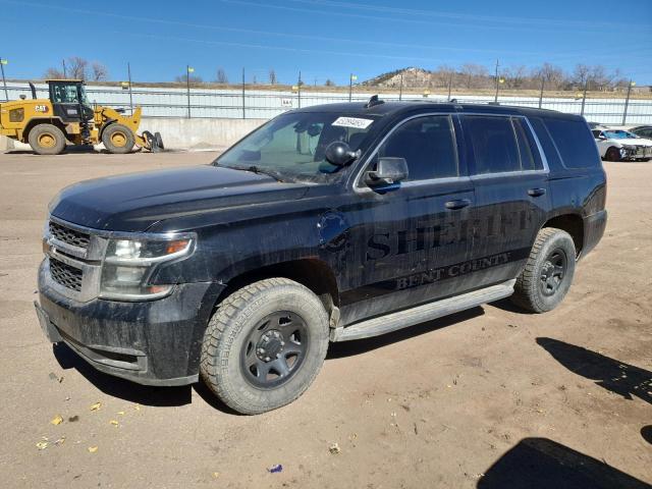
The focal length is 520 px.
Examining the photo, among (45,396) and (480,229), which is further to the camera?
(480,229)

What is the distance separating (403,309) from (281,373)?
1155 mm

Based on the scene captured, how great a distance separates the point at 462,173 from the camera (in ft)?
13.5

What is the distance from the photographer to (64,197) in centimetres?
339

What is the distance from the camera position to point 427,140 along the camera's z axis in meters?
4.00

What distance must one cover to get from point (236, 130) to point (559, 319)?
2795cm

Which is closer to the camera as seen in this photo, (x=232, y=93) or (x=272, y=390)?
(x=272, y=390)

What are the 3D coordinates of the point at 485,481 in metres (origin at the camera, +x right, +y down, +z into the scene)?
(0.83, 1.24, 2.73)

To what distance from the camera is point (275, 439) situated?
305 cm

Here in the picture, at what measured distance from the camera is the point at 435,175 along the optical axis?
3963 mm

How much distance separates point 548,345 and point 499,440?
163cm

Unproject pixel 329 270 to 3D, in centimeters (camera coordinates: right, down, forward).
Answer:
(2, 17, 336)

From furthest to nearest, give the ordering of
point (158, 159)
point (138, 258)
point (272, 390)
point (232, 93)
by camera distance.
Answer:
1. point (232, 93)
2. point (158, 159)
3. point (272, 390)
4. point (138, 258)

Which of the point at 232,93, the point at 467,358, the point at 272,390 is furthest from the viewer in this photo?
the point at 232,93

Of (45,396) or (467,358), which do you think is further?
(467,358)

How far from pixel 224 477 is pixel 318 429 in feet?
2.17

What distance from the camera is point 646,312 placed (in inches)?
207

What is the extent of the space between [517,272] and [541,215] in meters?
0.56

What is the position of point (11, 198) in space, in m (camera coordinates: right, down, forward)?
(-6.34, -0.94, 10.55)

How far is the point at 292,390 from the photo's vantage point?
3385mm

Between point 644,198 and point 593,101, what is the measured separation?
2874 centimetres

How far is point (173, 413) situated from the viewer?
129 inches

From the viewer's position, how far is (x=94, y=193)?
3301mm
